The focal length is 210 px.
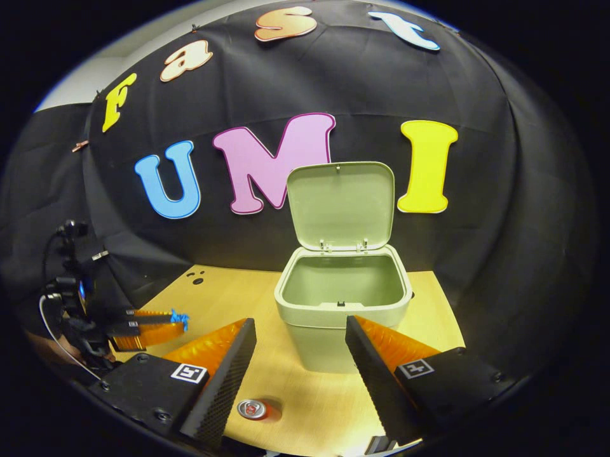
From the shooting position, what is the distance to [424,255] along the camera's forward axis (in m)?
0.575

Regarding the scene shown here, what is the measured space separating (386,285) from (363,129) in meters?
0.394

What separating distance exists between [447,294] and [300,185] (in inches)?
28.85

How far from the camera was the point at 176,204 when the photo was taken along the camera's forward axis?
64.4 centimetres

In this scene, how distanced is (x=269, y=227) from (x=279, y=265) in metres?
0.185

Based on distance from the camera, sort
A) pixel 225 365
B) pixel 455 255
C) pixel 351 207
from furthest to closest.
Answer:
pixel 455 255 > pixel 351 207 > pixel 225 365

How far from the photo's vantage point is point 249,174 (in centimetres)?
54.2

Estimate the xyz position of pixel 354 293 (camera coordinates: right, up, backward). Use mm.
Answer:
(116, -170, -444)

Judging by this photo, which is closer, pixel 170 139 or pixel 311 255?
pixel 311 255

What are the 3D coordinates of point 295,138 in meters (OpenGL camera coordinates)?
(-0.020, 0.255, -0.463)

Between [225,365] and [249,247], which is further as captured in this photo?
[249,247]

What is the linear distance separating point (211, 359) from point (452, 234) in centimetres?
66.4

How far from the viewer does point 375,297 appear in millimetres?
405

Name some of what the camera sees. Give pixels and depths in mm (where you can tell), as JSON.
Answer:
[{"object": "pop can", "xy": [253, 410]}, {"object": "wooden tabletop", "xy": [244, 298], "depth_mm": 633}]

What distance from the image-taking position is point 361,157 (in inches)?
18.01

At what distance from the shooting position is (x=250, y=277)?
0.754 metres

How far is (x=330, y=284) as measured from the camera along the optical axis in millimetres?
448

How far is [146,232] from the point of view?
0.751m
